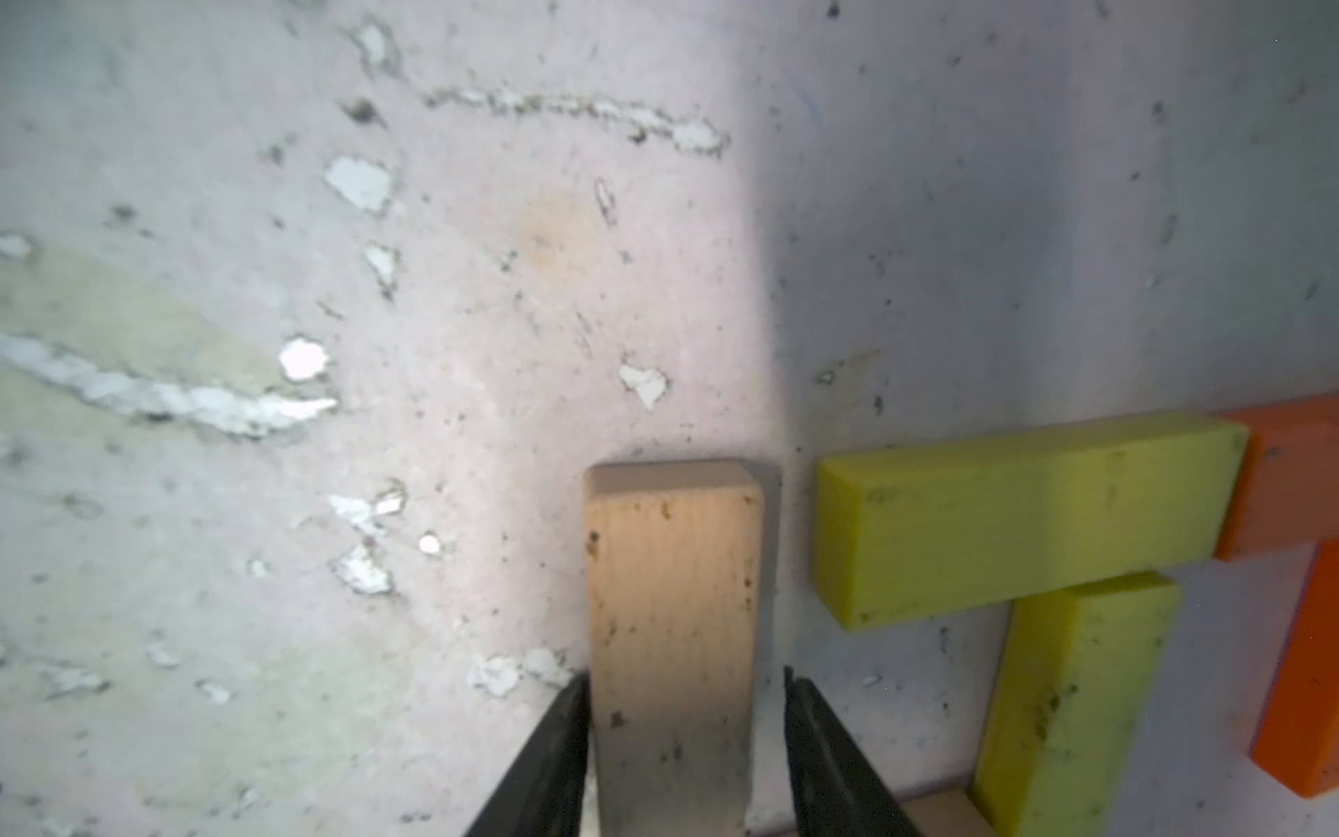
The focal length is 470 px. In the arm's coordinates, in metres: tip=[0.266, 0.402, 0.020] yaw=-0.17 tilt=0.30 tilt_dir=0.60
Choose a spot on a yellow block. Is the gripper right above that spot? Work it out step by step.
Yellow block: at (1085, 635)
Where the gripper would land: (677, 701)
Gap right in the image ≈ 0.088 m
Gap up in the image ≈ 0.009 m
Image right, in the arm's axes = (cos(yaw), sin(yaw)) = (cos(-0.17), sin(-0.17)) = (0.986, -0.169)
Image up, in the arm's axes = (-sin(yaw), cos(yaw)) = (0.169, 0.986)
Move = gap right · image right + gap up · image up = 0.088 · (0.986, -0.169) + 0.009 · (0.169, 0.986) = (0.088, -0.006) m
New position = tip + move = (0.266, 0.402) + (0.088, -0.006) = (0.354, 0.396) m
Length of the move = √(0.088² + (-0.006)²) = 0.088 m
Lined up (within 0.02 m)? 0.088 ≥ 0.02, so no
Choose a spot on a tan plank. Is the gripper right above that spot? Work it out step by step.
Tan plank: at (671, 515)
Where the gripper would land: (677, 701)
Gap right in the image ≈ -0.004 m
Gap up in the image ≈ 0.044 m
Image right, in the arm's axes = (cos(yaw), sin(yaw)) = (cos(-0.17), sin(-0.17)) = (0.986, -0.169)
Image up, in the arm's axes = (-sin(yaw), cos(yaw)) = (0.169, 0.986)
Move = gap right · image right + gap up · image up = -0.004 · (0.986, -0.169) + 0.044 · (0.169, 0.986) = (0.003, 0.044) m
New position = tip + move = (0.266, 0.402) + (0.003, 0.044) = (0.269, 0.446) m
Length of the move = √(0.003² + 0.044²) = 0.044 m
Lined up (within 0.02 m)? 0.044 ≥ 0.02, so no
